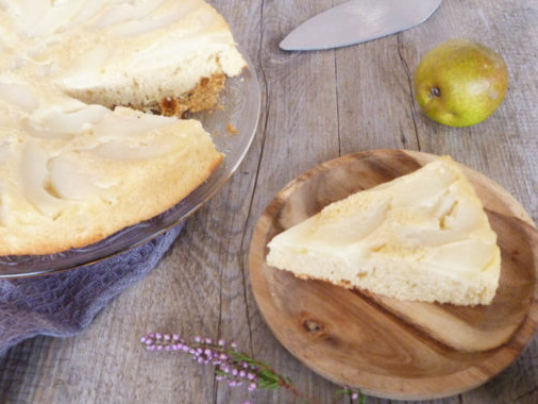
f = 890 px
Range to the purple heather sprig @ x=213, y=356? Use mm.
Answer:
about 547 millimetres
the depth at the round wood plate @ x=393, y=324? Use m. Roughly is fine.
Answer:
about 0.54 metres
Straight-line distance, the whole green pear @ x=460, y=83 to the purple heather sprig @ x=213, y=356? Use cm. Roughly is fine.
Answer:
about 27 centimetres
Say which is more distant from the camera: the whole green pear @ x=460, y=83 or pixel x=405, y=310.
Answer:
the whole green pear @ x=460, y=83
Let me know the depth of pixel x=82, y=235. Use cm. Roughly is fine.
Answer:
about 55 centimetres
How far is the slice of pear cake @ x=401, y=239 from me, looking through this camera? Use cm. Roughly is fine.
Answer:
about 54 centimetres
